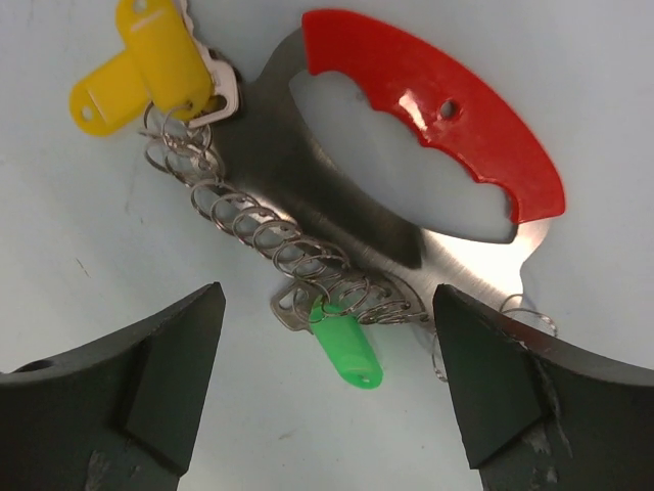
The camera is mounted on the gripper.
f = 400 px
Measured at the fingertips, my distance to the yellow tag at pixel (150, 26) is 114 mm.
